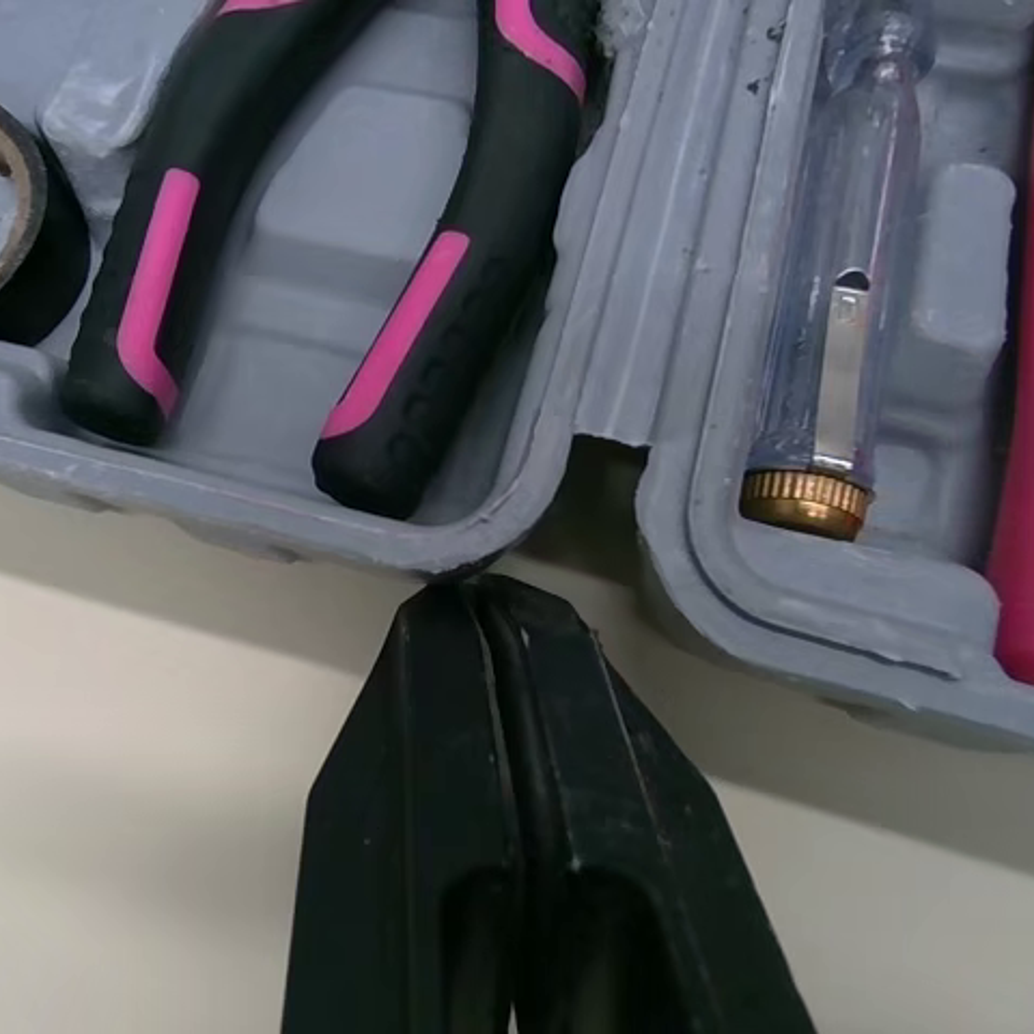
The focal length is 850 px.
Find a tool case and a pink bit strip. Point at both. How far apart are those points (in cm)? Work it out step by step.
Tool case: at (649, 343), depth ≈ 8.6 cm
Pink bit strip: at (449, 248), depth ≈ 9.1 cm
Gap in the image plane ≈ 2.3 cm
Depth gap = 9.1 - 8.6 = 0.5 cm
Total distance = √(gap in the image plane² + depth gap²) = √(2.3² + 0.5²) = 2.4 cm
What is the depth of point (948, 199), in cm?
9.7
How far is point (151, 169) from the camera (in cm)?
9.9
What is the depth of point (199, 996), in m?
0.092
